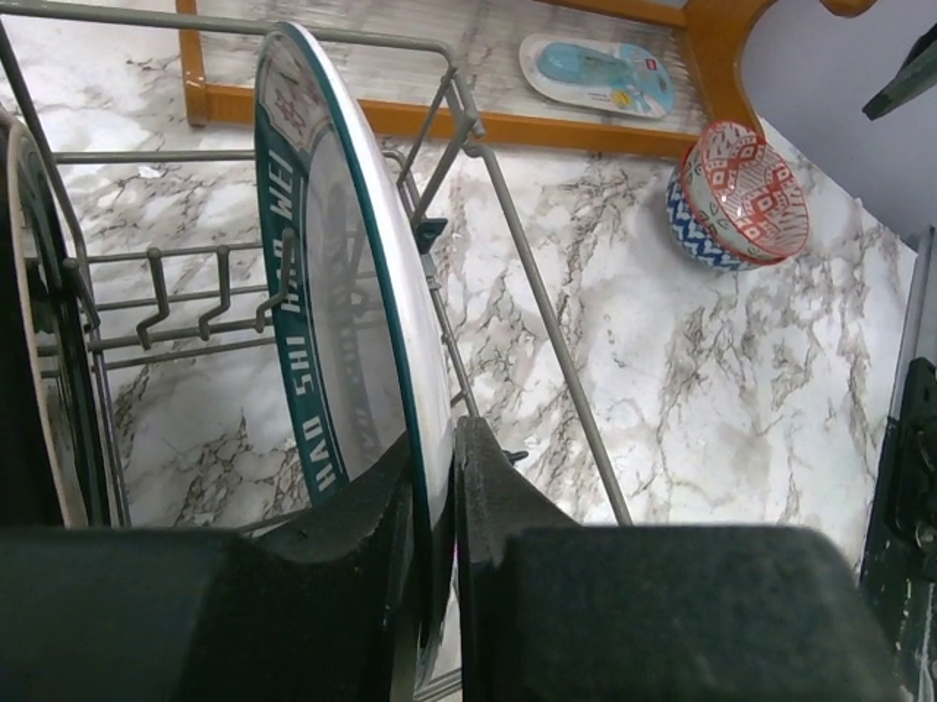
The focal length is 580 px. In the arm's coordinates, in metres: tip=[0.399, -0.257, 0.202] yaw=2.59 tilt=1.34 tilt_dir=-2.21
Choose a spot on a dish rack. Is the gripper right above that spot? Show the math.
Dish rack: at (454, 91)
Going straight down, the gripper lands at: (336, 534)
Offset right in the image ≈ 0.009 m
Offset up in the image ≈ 0.150 m
Image right, in the arm's axes = (cos(yaw), sin(yaw)) = (cos(2.59), sin(2.59)) = (-0.852, 0.524)
Image up, in the arm's axes = (-sin(yaw), cos(yaw)) = (-0.524, -0.852)
Move = offset right * image right + offset up * image up = 0.009 * (-0.852, 0.524) + 0.150 * (-0.524, -0.852) = (-0.086, -0.123) m
New position = tip + move = (0.399, -0.257) + (-0.086, -0.123) = (0.313, -0.380) m
Distance to move = sqrt((-0.086)^2 + (-0.123)^2) = 0.150 m
Lined up (within 0.02 m)? 0.150 >= 0.02, so no
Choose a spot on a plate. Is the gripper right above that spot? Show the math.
Plate: at (356, 328)
Going straight down, the gripper lands at: (336, 534)
Offset right in the image ≈ -0.018 m, ignoring height (the point only appears right of the landing spot because of the viewpoint)
Offset up in the image ≈ 0.050 m
Image right, in the arm's axes = (cos(yaw), sin(yaw)) = (cos(2.59), sin(2.59)) = (-0.852, 0.524)
Image up, in the arm's axes = (-sin(yaw), cos(yaw)) = (-0.524, -0.852)
Move = offset right * image right + offset up * image up = -0.018 * (-0.852, 0.524) + 0.050 * (-0.524, -0.852) = (-0.011, -0.052) m
New position = tip + move = (0.399, -0.257) + (-0.011, -0.052) = (0.388, -0.309) m
Distance to move = sqrt((-0.011)^2 + (-0.052)^2) = 0.053 m
Lined up (within 0.02 m)? 0.053 >= 0.02, so no
